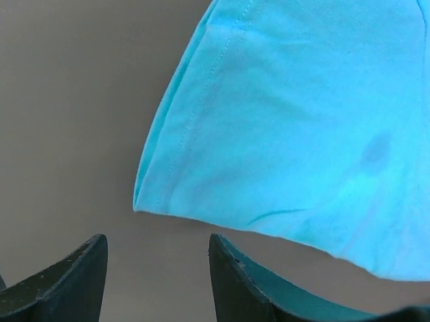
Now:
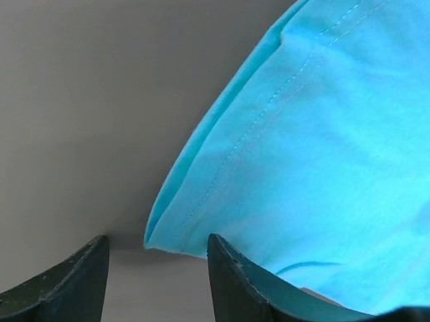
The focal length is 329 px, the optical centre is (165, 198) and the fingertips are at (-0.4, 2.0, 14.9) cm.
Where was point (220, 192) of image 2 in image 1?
[187, 157]
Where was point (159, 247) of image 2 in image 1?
[145, 210]
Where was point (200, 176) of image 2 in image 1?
[167, 144]
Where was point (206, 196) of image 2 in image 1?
[175, 160]
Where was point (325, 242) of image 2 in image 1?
[288, 192]
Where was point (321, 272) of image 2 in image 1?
[291, 219]
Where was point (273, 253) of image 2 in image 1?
[244, 206]
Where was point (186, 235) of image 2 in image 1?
[167, 198]
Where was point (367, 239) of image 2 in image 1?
[325, 185]
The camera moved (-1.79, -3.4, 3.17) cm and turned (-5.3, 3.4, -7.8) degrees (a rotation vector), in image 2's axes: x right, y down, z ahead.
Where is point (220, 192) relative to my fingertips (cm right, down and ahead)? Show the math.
In image 1: (187, 157)
Lens distortion: small
Corrected for the turn = (187, 157) rotated by (5.3, -3.4, 7.8) degrees = (175, 128)
Disparity in y = 128 − 192 = -64 px
Pixels from centre = 128 − 198 = -70 px
Depth = (focal length × move down − pixels from centre × move ahead) / disparity = (329 × (-3.4) − (-70) × 3.17) / (-64) = (-1118.6 − (-221.9)) / (-64) = -896.7 / (-64) = 14.0 cm
Right of the camera = (x − centre x) × depth / focal length = (220 − 165) × 14.0 / 329 = 2.3 cm
Down from the camera = (y − centre y) × depth / focal length = (192 − 198) × 14.0 / 329 = -0.3 cm
Offset = (right, down, depth) − fingertips = (2.3, -0.3, 14.0) − (-0.4, 2.0, 14.9) = (2.7, -2.3, -0.9) cm
Between the fingers? no
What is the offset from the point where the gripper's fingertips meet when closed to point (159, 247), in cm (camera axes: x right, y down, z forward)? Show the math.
In image 1: (145, 210)
Lens distortion: small
Corrected for the turn = (145, 210) rotated by (5.3, -3.4, 7.8) degrees = (126, 175)
Disparity in y = 175 − 247 = -72 px
Pixels from centre = 175 − 198 = -23 px
Depth = (focal length × move down − pixels from centre × move ahead) / disparity = (329 × (-3.4) − (-23) × 3.17) / (-72) = (-1118.6 − (-72.91)) / (-72) = -1045.69 / (-72) = 14.5 cm
Right of the camera = (x − centre x) × depth / focal length = (159 − 165) × 14.5 / 329 = -0.3 cm
Down from the camera = (y − centre y) × depth / focal length = (247 − 198) × 14.5 / 329 = 2.2 cm
Offset = (right, down, depth) − fingertips = (-0.3, 2.2, 14.5) − (-0.4, 2.0, 14.9) = (0.1, 0.2, -0.4) cm
Between the fingers? yes
